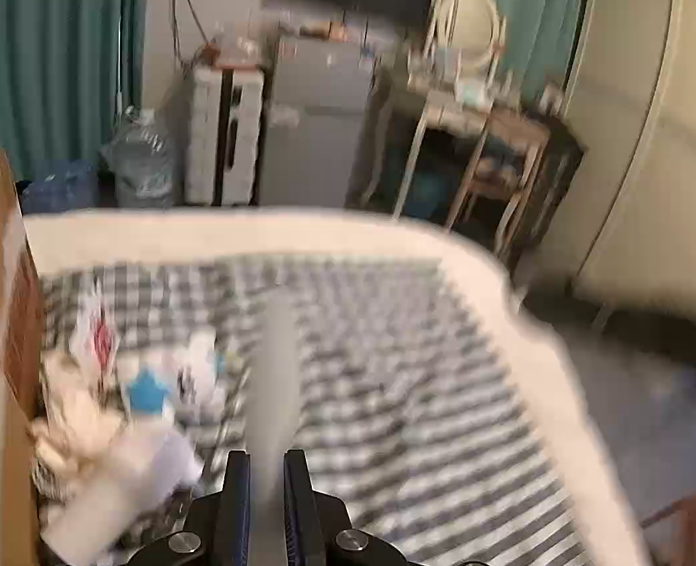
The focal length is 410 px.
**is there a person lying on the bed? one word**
No

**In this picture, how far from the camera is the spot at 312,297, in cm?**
35.8

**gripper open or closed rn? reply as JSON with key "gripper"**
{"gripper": "closed"}

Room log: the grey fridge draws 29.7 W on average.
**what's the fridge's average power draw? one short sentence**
The fridge draws 29.7 W on average.

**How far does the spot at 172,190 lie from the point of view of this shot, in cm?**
158.6

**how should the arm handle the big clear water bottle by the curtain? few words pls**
Grip gently, keep it upright

